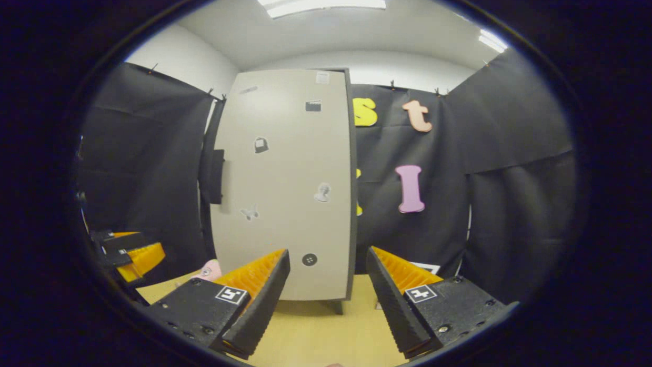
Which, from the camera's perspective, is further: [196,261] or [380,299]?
[196,261]

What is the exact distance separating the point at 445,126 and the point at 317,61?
130.5 cm

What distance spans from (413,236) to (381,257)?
784mm

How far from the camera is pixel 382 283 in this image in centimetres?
9.6

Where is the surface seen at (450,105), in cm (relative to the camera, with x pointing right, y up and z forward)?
(86.6, 62.0, 79.8)

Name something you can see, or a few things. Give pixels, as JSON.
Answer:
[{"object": "cabinet door", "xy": [286, 187]}]

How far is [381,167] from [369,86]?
0.679 m

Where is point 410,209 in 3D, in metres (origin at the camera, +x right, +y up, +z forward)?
(0.426, -0.148, 0.758)

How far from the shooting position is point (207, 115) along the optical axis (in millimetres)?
876

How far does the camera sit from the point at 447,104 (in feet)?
2.708

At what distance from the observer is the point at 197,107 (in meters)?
0.771

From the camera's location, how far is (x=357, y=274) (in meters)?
0.765

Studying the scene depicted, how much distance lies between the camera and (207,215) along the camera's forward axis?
0.770 meters

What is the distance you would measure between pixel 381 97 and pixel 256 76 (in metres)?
0.872

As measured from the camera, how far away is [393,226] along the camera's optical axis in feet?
2.538

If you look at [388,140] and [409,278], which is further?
[388,140]

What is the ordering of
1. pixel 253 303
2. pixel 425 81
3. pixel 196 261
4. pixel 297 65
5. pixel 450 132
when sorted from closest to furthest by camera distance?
pixel 253 303 → pixel 196 261 → pixel 450 132 → pixel 425 81 → pixel 297 65

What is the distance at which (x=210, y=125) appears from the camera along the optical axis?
0.891 metres
